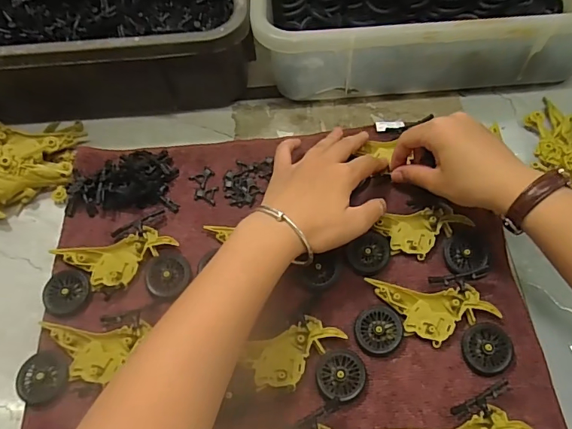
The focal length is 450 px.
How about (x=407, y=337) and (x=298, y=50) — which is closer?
(x=407, y=337)

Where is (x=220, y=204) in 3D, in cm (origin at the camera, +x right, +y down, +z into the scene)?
(-6.0, -0.9, 42.2)

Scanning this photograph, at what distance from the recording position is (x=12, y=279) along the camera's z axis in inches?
15.84

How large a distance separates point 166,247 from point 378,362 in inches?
7.98

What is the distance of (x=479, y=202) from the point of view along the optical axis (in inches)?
12.89

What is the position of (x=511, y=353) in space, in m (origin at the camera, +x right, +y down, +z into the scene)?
(0.173, 0.107, 0.333)

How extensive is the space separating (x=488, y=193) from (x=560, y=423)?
0.581ft

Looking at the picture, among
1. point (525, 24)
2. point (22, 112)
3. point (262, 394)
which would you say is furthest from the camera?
point (22, 112)

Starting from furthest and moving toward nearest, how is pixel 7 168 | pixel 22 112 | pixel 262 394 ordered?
pixel 22 112 → pixel 7 168 → pixel 262 394

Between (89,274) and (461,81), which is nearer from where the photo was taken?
(89,274)

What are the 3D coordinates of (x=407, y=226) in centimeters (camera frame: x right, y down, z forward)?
(10.8, 1.0, 39.0)

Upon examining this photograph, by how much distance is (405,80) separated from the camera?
0.460m

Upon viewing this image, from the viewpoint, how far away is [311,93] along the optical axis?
0.468 metres

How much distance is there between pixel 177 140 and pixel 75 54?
0.376ft

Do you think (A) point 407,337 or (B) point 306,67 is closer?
(A) point 407,337

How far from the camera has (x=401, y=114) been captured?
0.465 m

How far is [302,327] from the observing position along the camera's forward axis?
0.352 metres

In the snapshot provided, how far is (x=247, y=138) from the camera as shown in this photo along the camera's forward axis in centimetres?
45.9

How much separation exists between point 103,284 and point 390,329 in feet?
0.787

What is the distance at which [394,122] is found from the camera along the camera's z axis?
44.6cm

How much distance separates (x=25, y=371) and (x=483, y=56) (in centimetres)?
47.7

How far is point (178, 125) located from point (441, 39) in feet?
0.894

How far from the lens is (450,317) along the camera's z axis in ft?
1.146
